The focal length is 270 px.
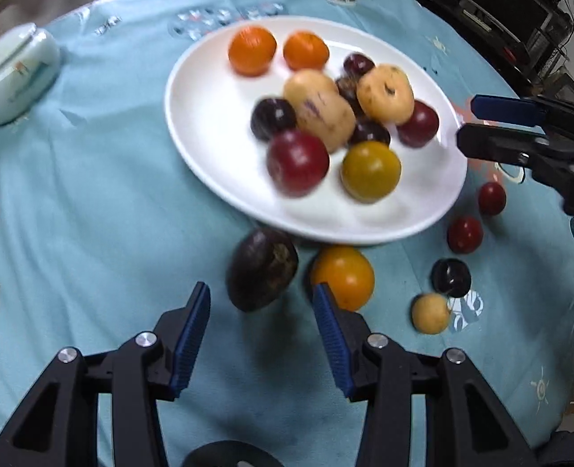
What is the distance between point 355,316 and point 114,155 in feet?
0.662

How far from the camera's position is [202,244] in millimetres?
167

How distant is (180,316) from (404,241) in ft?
0.518

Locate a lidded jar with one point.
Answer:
(15,73)

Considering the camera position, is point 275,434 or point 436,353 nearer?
point 275,434

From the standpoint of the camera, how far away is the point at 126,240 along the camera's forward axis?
0.523 ft

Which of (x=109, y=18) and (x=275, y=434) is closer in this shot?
(x=275, y=434)

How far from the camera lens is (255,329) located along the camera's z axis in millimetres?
155

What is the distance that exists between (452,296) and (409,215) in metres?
0.070

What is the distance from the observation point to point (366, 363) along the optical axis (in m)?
0.075

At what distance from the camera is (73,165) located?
16.9 cm

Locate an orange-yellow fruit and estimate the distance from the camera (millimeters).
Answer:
[343, 276], 144 millimeters

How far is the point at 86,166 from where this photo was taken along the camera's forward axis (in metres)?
0.171

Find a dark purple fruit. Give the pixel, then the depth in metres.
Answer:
[262,268], 0.125 metres

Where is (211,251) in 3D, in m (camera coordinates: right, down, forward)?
(-0.047, 0.012, 0.167)

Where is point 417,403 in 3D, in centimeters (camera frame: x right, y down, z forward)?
(9.5, 12.0, 15.0)

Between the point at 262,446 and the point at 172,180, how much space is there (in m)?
0.186

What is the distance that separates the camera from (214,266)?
0.538 ft

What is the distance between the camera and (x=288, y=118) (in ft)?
0.555
